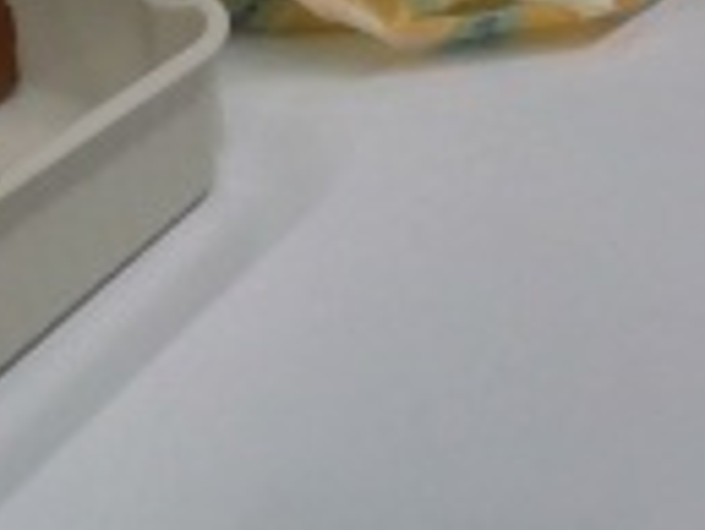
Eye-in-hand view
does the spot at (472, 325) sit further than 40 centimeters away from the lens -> No
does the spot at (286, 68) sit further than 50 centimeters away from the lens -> No
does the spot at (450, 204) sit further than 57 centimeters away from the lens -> No
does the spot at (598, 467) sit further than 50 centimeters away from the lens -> No
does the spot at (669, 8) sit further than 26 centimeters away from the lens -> Yes
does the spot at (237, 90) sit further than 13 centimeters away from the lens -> Yes
